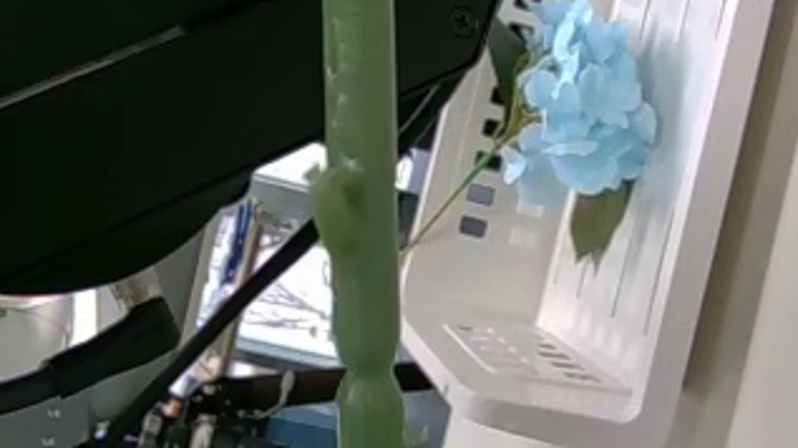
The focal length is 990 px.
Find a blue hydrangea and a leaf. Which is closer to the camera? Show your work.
Blue hydrangea: pixel (582, 96), depth: about 59.9 cm
Leaf: pixel (592, 225), depth: about 66.5 cm
Comparison: 59.9 < 66.5
Answer: blue hydrangea
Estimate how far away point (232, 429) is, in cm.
118.9
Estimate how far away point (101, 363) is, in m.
0.196
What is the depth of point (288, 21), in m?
0.125
